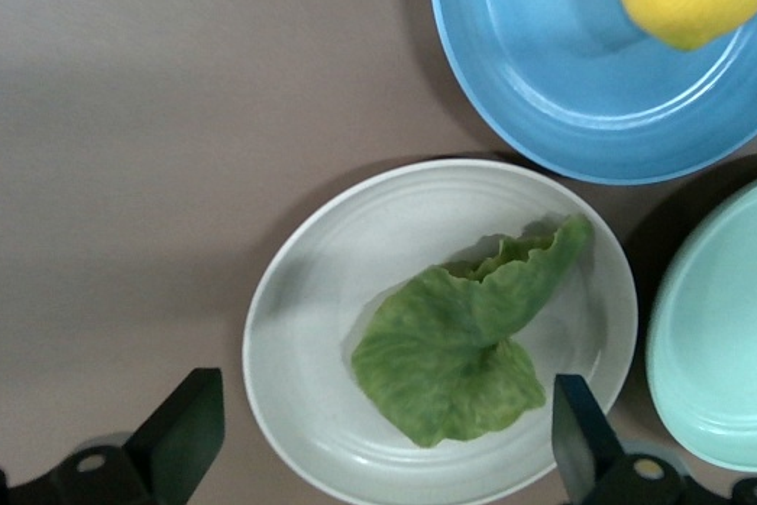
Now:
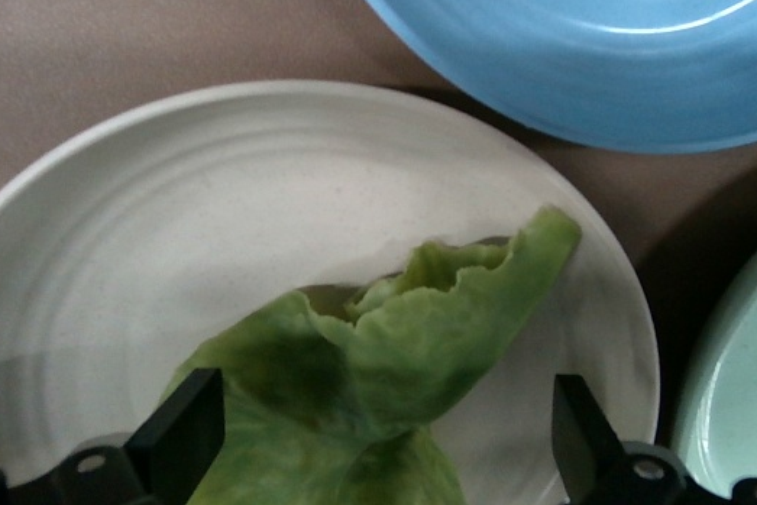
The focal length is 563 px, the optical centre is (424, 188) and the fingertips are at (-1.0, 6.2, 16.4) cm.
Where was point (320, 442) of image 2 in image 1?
[448, 352]
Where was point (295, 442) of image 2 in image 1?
[433, 353]
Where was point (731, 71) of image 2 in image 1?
[666, 138]
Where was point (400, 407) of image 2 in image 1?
[501, 324]
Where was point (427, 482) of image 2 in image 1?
[506, 375]
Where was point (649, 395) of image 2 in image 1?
[632, 318]
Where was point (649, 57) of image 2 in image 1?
[623, 132]
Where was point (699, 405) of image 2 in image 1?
[663, 324]
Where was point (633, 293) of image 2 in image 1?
[620, 259]
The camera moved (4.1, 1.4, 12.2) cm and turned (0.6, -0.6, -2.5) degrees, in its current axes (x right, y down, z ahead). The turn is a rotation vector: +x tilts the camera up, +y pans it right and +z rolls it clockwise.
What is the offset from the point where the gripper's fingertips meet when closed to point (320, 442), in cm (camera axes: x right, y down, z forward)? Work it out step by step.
In image 1: (448, 352)
Lens distortion: small
Without the rotation = (448, 352) rotated by (-0.6, 0.6, 2.5) degrees = (447, 360)
Shift in x = 447 − 320 = 127 px
Pixels from centre = 447 − 424 = 23 px
Depth = (focal length × move right − pixels from centre × move ahead) ÷ shift = (563 × 4.1 − 23 × 12.2) ÷ 127 = (2308.3 − 280.6) ÷ 127 = 2027.7 ÷ 127 = 16.0 cm
Right of the camera = (x − centre x) × depth ÷ focal length = (320 − 424) × 16.0 ÷ 563 = -3.0 cm
Down from the camera = (y − centre y) × depth ÷ focal length = (442 − 188) × 16.0 ÷ 563 = 7.2 cm
Offset = (right, down, depth) − fingertips = (-3.0, 7.2, 16.0) − (-1.0, 6.2, 16.4) = (-2.0, 1.0, -0.4) cm
If I closed now, would that point be between the fingertips? yes
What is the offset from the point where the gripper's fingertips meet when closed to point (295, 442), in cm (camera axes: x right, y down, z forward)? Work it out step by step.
In image 1: (433, 353)
Lens distortion: small
Without the rotation = (433, 353) rotated by (-0.6, 0.6, 2.5) degrees = (432, 360)
Shift in x = 432 − 295 = 137 px
Pixels from centre = 432 − 424 = 8 px
Depth = (focal length × move right − pixels from centre × move ahead) ÷ shift = (563 × 4.1 − 8 × 12.2) ÷ 137 = (2308.3 − 97.6) ÷ 137 = 2210.7 ÷ 137 = 16.1 cm
Right of the camera = (x − centre x) × depth ÷ focal length = (295 − 424) × 16.1 ÷ 563 = -3.7 cm
Down from the camera = (y − centre y) × depth ÷ focal length = (442 − 188) × 16.1 ÷ 563 = 7.3 cm
Offset = (right, down, depth) − fingertips = (-3.7, 7.3, 16.1) − (-1.0, 6.2, 16.4) = (-2.7, 1.1, -0.3) cm
If I closed now, would that point be between the fingertips? maybe
